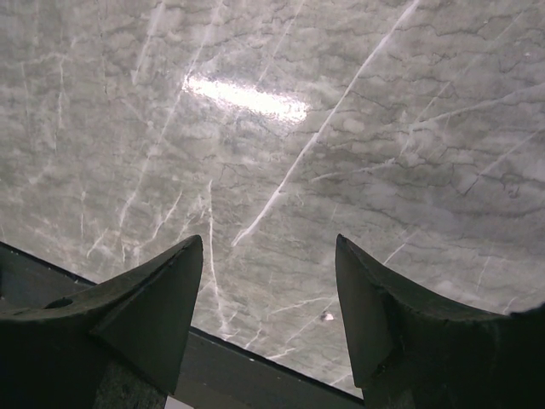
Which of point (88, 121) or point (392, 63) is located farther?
point (88, 121)

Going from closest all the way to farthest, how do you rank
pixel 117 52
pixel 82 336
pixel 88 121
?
pixel 82 336 < pixel 117 52 < pixel 88 121

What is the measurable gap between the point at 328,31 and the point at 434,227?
112mm

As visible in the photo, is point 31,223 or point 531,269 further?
point 31,223

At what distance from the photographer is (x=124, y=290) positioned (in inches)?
3.39

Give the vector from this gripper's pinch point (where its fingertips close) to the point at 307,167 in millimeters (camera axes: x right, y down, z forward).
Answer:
(21, -38, 35)

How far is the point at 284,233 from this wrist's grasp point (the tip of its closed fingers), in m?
0.06

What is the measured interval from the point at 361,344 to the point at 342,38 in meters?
0.13

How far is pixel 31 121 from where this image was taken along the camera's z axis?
239 millimetres

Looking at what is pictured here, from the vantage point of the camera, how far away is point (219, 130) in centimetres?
19.2

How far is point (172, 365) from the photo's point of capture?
11.0 centimetres

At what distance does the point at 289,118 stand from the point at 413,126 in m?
0.06

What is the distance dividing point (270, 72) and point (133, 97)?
9.0 cm

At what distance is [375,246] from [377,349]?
0.379ft

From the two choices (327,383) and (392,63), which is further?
(327,383)

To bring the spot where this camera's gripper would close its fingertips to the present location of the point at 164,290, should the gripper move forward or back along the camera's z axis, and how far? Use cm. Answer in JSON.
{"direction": "back", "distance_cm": 4.8}

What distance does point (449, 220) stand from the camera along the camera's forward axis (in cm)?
17.2

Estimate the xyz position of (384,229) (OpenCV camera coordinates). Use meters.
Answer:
(0.059, 0.015, 0.186)

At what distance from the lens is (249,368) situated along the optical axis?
287mm

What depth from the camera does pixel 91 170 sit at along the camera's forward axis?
0.796 ft

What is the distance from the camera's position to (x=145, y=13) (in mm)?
175

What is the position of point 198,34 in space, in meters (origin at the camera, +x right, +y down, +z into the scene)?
(-0.041, -0.086, 0.170)

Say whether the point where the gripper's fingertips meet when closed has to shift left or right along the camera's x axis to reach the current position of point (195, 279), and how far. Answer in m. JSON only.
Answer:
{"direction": "left", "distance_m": 0.029}

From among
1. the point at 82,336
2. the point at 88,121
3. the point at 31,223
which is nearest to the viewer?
the point at 82,336

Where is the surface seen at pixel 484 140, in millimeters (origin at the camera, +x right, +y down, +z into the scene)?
(92, -28, 150)

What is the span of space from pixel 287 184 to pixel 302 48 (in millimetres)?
72

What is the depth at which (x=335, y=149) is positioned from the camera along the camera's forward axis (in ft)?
0.57
